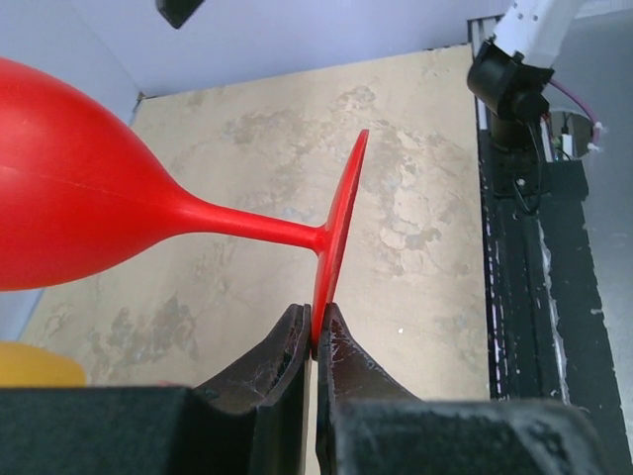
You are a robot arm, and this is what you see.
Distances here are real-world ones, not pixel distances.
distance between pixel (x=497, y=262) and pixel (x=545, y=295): 6.6 centimeters.
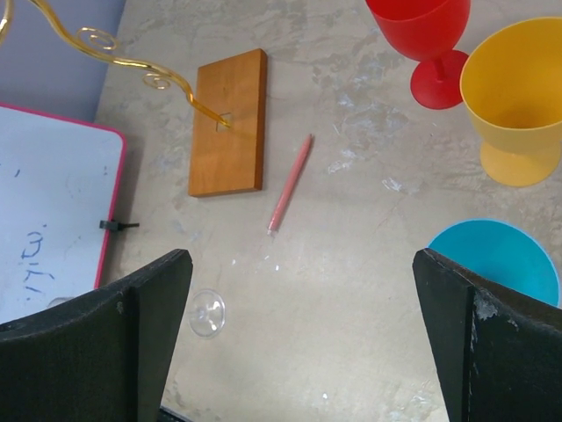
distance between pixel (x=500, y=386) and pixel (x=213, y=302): 49.4 centimeters.
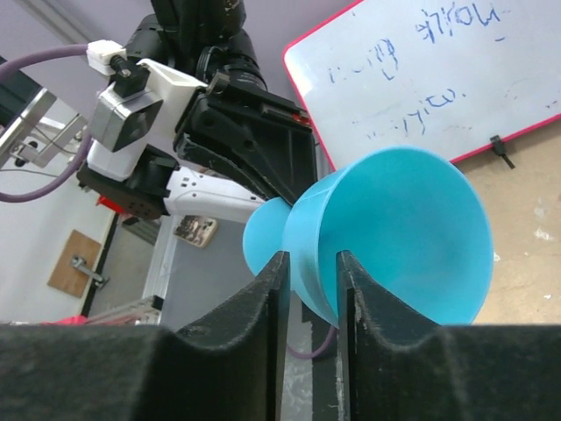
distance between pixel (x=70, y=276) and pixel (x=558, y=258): 296.7 centimeters.
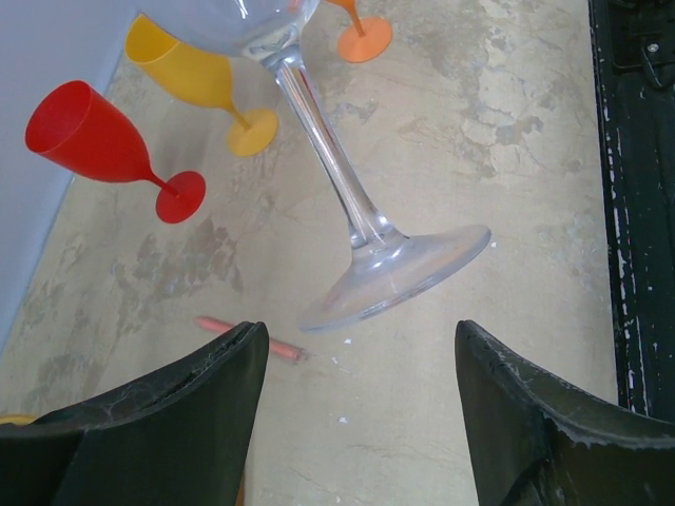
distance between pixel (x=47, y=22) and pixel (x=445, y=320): 72.7 centimeters.
